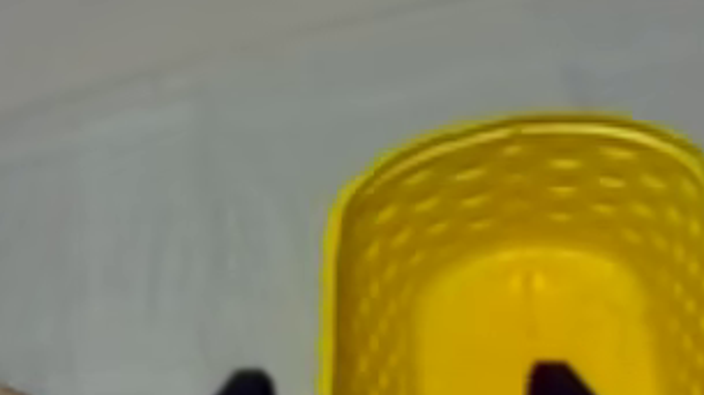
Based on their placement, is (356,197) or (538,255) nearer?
(356,197)

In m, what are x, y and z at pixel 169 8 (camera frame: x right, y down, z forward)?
(-0.126, -0.129, 0.599)

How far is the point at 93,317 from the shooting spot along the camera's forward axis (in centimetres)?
53.7

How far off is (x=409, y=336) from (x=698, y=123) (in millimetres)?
219

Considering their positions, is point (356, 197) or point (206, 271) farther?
point (206, 271)

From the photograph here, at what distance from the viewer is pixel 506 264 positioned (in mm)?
490

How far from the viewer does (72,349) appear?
1.730ft

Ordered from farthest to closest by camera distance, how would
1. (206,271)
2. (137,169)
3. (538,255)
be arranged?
(137,169)
(206,271)
(538,255)

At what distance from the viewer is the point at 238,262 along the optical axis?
535mm

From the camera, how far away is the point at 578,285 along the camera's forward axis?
478mm

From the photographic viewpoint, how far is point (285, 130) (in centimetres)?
57.9

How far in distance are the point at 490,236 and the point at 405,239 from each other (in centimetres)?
5.4

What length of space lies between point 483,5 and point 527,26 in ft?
0.122

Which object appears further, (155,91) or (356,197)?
(155,91)

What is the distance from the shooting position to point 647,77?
1.775 feet

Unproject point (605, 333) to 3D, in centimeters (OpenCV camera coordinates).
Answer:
(13.4, 7.3, 46.1)

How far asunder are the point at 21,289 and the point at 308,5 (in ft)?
0.891

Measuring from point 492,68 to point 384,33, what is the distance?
8.3 centimetres

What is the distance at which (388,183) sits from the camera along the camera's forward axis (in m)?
0.423

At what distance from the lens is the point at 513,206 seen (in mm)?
464

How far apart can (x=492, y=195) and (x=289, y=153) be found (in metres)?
0.161

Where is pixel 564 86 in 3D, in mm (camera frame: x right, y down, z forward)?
(133, -70, 550)

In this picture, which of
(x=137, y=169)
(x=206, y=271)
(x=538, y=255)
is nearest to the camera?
(x=538, y=255)
